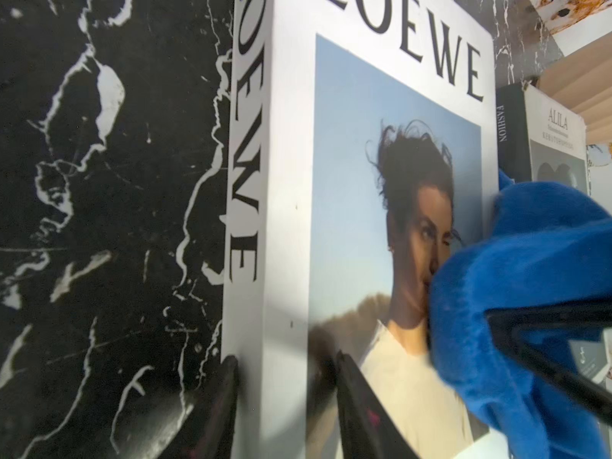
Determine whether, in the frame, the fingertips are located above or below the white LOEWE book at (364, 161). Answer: below
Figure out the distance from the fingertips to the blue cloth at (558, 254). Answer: 12.7 centimetres
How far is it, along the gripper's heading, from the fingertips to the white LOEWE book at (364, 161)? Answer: 4.5 centimetres
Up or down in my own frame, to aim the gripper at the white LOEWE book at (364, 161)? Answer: up
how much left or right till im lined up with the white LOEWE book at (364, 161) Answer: right: 3.1 centimetres
